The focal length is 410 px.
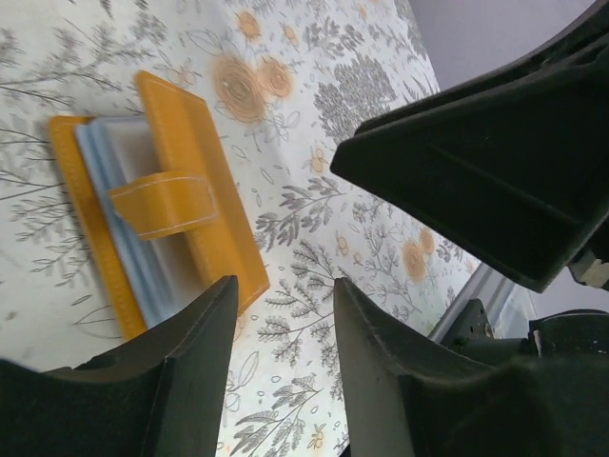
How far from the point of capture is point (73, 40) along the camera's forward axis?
18.4cm

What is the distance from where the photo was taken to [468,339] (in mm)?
384

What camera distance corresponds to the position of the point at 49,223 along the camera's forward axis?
15.9 centimetres

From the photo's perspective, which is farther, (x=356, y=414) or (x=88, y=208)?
(x=88, y=208)

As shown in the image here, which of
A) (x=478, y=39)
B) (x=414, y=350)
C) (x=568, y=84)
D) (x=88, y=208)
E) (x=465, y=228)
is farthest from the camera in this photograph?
(x=478, y=39)

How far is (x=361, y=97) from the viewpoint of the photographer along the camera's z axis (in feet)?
1.24

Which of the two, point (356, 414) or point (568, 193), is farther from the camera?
point (568, 193)

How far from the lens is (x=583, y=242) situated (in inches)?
4.64

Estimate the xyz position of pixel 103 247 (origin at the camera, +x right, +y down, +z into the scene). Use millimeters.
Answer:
(-83, 8, 165)

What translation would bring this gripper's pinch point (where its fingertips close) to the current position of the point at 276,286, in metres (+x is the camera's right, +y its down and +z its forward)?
(-0.010, 0.014, 0.096)

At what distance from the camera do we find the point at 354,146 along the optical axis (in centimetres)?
14.3

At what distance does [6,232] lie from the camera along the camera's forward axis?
14.8 centimetres

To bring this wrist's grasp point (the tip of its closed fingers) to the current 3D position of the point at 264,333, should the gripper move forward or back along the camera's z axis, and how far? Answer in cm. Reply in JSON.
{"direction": "forward", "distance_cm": 8.0}

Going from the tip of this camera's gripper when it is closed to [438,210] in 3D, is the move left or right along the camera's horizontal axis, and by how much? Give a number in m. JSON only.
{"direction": "right", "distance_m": 0.052}

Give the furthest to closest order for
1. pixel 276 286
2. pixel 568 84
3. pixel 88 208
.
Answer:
pixel 276 286 → pixel 88 208 → pixel 568 84

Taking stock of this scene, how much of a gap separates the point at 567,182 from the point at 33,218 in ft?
0.61

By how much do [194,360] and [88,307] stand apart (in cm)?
10.6

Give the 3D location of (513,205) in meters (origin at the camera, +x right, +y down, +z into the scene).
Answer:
(0.066, -0.007, 0.131)

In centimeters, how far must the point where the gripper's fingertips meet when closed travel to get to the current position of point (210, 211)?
4.3

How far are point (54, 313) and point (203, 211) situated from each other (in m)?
0.07

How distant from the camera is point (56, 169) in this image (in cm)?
16.6

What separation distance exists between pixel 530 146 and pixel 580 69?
0.02 meters

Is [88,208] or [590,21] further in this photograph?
[88,208]

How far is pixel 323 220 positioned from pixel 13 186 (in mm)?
187

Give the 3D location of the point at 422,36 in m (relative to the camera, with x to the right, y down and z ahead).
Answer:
(0.161, -0.261, 0.561)

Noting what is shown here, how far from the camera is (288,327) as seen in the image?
0.801 feet

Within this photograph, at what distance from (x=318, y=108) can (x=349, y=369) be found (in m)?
0.25
